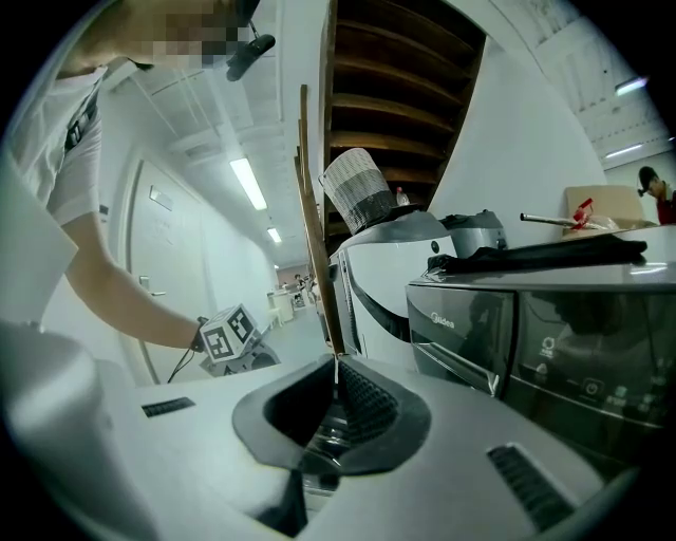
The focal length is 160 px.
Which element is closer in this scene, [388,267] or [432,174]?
[388,267]

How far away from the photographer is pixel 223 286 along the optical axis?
1732 mm

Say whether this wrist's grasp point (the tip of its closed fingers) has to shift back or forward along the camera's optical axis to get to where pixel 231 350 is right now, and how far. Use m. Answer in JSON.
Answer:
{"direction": "forward", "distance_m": 0.106}

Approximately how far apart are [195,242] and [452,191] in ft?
8.78

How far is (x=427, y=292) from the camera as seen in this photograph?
9.12 inches

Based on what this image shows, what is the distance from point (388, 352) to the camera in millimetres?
608

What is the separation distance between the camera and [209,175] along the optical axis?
1.62 meters

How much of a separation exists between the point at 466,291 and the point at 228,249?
265.2 cm

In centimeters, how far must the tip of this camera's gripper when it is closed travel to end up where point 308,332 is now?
279.5

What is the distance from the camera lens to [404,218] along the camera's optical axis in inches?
24.31

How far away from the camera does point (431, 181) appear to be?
1379 mm

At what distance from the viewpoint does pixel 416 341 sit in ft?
0.92

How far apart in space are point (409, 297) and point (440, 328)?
0.09 m

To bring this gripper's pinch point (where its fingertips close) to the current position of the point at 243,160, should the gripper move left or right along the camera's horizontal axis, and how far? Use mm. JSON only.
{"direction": "left", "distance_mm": 956}

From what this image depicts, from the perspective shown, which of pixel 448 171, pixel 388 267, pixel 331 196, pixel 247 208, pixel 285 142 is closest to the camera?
pixel 388 267

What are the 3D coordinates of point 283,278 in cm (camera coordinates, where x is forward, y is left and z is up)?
(396.9, 139.6, -9.6)

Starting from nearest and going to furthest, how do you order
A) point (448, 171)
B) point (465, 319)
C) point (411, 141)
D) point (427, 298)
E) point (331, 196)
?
point (465, 319) → point (427, 298) → point (331, 196) → point (411, 141) → point (448, 171)

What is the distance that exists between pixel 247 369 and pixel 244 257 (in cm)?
298.4

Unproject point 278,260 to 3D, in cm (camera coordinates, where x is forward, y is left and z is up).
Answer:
(390.2, 151.7, 36.3)

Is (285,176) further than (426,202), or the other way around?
(285,176)

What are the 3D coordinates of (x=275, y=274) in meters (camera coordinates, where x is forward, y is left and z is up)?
(3.897, 1.598, 0.013)

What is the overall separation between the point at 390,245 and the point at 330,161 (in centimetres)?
88.1

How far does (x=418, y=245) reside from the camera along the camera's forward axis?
0.58 m

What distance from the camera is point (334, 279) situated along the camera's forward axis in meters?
1.03

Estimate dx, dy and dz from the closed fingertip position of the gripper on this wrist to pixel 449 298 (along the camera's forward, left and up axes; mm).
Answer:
(77, -154, 22)

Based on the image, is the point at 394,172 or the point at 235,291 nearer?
the point at 394,172

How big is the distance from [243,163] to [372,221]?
5.114ft
